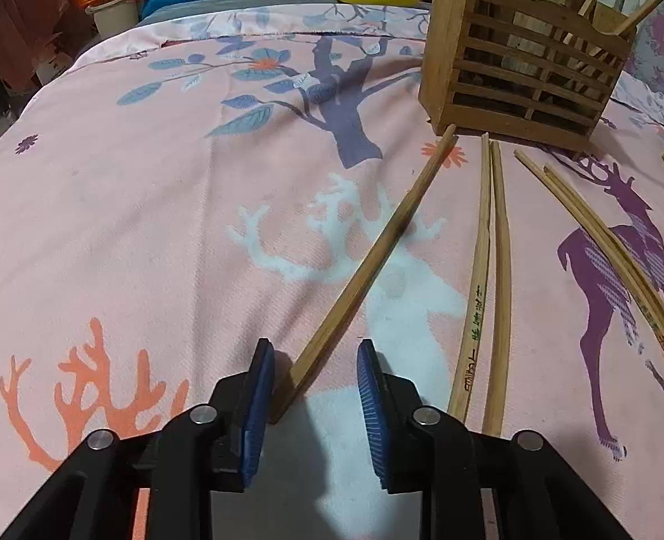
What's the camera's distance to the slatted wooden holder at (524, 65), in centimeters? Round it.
18 centimeters.
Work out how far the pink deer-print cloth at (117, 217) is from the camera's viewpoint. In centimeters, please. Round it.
16 centimeters.
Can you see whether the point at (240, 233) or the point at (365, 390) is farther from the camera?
The point at (240, 233).
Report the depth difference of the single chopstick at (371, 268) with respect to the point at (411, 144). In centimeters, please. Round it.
-5 centimeters.
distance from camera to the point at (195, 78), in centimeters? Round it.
24 centimeters.
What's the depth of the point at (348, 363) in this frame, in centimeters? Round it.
13 centimeters.
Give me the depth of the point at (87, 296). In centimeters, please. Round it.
13 centimeters.
